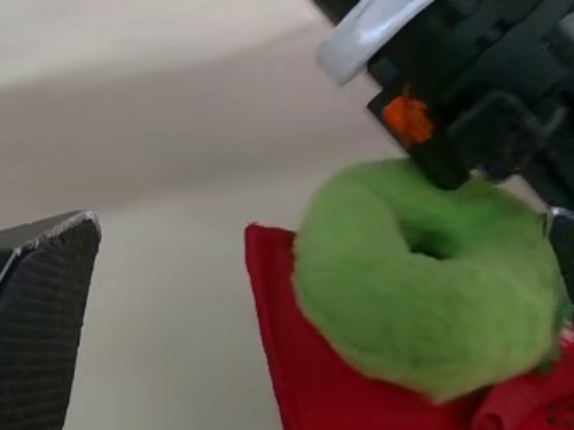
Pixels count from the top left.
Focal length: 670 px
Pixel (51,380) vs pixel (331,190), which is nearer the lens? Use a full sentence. Depth-wise, of pixel (51,380) and pixel (331,190), the nearer is pixel (51,380).
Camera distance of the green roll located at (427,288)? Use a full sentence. Relative to the camera, the green roll located at (427,288) sits at a depth of 12.0 cm.
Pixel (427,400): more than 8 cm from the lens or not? yes
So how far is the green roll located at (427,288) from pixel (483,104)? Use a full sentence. Going straight from the green roll located at (427,288) to pixel (483,104) covers 4.3 cm.
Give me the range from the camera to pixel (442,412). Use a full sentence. Seen from the camera, pixel (442,412) lies at a depth of 12.7 cm.
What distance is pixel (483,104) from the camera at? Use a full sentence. Seen from the camera, pixel (483,104) lies at a depth of 13.7 cm.
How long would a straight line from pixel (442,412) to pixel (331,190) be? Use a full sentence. In the real scene, pixel (442,412) and pixel (331,190) are separated by 5.1 cm, point to point.
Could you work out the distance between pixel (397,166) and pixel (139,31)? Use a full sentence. From pixel (397,166) to pixel (139,31) it is 14.0 cm.
